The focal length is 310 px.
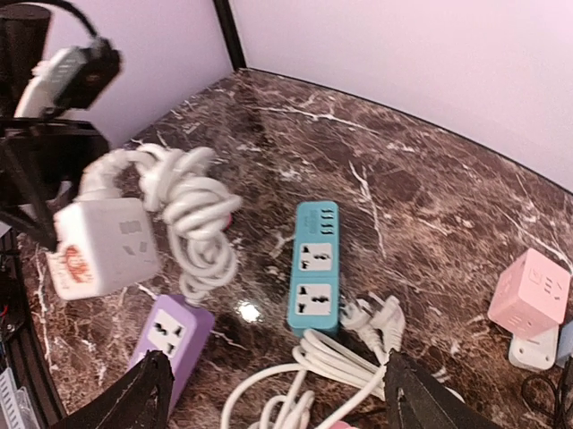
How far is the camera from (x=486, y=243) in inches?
12.61

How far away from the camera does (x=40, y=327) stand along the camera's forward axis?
1.160ft

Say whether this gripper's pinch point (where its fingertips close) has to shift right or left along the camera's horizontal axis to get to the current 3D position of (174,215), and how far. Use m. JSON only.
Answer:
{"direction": "left", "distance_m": 0.065}

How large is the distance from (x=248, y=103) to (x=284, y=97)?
0.076 m

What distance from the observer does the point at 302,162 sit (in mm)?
467

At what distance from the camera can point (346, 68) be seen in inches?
22.20

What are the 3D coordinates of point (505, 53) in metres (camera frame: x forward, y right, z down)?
(0.317, 0.330, -0.236)

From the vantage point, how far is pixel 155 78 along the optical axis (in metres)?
0.651

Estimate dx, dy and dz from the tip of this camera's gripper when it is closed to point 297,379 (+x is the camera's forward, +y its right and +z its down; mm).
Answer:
(165, 18, 102)

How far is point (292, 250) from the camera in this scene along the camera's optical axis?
371 mm

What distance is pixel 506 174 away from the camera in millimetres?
378

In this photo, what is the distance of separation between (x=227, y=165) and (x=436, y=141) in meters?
0.347

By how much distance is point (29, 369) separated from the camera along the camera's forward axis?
308 millimetres

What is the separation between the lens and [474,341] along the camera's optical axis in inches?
10.03

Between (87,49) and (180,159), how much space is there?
0.097 meters

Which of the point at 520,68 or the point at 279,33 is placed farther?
the point at 279,33

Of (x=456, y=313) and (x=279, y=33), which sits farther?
(x=279, y=33)

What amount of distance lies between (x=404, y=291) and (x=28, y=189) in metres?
0.351

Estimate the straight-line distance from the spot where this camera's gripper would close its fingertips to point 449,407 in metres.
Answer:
0.056

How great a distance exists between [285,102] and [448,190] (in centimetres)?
36.3

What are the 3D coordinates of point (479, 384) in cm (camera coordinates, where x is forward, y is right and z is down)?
(22.6, 19.9, 16.8)

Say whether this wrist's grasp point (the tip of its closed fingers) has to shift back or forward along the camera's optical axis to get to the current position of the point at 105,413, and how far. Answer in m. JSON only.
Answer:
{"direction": "back", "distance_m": 0.039}

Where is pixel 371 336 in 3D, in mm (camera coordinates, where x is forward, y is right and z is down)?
(264, 87, 114)

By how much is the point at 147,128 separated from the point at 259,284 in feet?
1.627

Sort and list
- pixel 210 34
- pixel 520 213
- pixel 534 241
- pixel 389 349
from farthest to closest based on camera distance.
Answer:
pixel 210 34 > pixel 520 213 > pixel 534 241 > pixel 389 349

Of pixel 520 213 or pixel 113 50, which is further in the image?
pixel 520 213

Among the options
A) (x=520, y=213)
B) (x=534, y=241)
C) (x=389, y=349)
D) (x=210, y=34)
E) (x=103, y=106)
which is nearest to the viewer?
(x=389, y=349)
